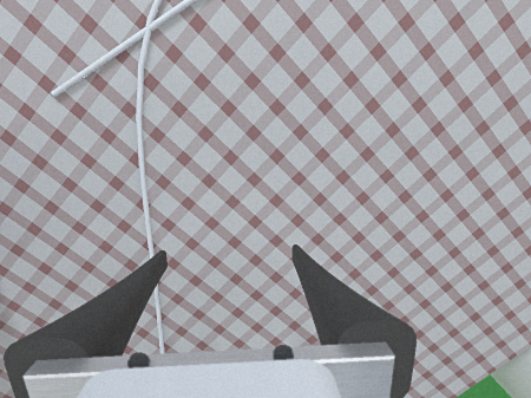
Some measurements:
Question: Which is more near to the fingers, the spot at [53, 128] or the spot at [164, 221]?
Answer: It's the spot at [164, 221] that's closer.

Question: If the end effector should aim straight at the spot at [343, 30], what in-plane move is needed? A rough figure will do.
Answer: You'd go 0.06 metres right and 0.11 metres up.

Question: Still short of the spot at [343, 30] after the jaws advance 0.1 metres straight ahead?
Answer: No

